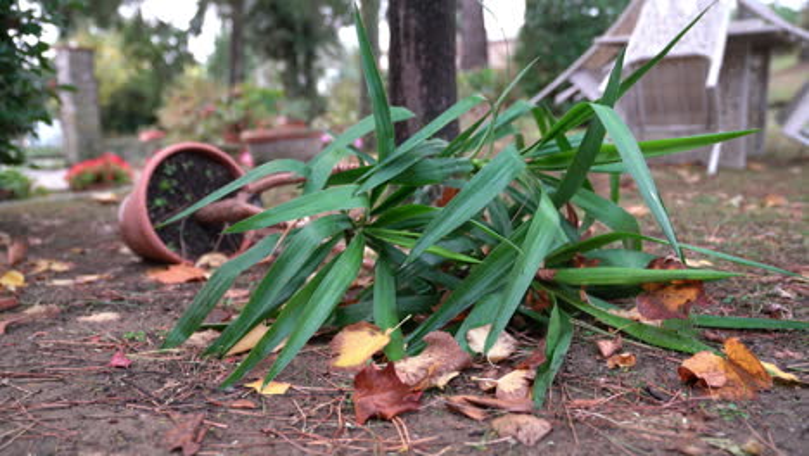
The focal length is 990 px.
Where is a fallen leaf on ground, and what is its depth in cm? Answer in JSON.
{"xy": [726, 372], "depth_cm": 129.6}
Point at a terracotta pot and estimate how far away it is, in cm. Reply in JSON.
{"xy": [139, 201], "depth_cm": 203.3}
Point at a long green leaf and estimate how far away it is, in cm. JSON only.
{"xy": [631, 275], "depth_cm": 140.7}
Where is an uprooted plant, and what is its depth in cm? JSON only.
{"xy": [465, 235], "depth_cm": 152.7}
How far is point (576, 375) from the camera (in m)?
1.348
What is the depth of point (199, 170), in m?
2.236
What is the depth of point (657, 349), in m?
1.411
